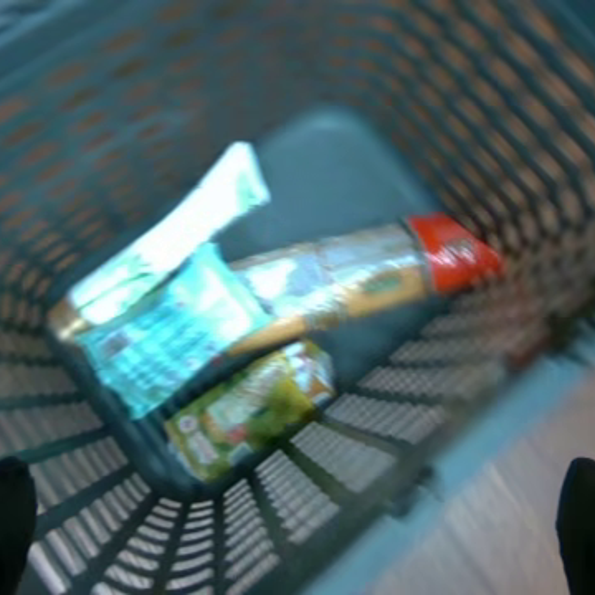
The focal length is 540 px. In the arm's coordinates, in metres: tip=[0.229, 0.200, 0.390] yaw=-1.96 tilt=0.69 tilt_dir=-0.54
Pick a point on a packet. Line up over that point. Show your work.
Packet: pixel (240, 415)
Going straight down, the gripper lands at: (234, 435)
Error right in the image: about 0.004 m
Error up in the image: about 0.015 m
Image right, in the arm's axes = (cos(yaw), sin(yaw)) = (cos(-1.96), sin(-1.96)) = (-0.379, -0.925)
Image up, in the arm's axes = (-sin(yaw), cos(yaw)) = (0.925, -0.379)
Move = error right * image right + error up * image up = 0.004 * (-0.379, -0.925) + 0.015 * (0.925, -0.379) = (0.012, -0.009) m
New position = tip + move = (0.229, 0.200) + (0.012, -0.009) = (0.241, 0.191) m
Length of the move = sqrt(0.012^2 + (-0.009)^2) = 0.015 m
Lined up before moving (within 0.02 m)? 0.015 < 0.02, so yes
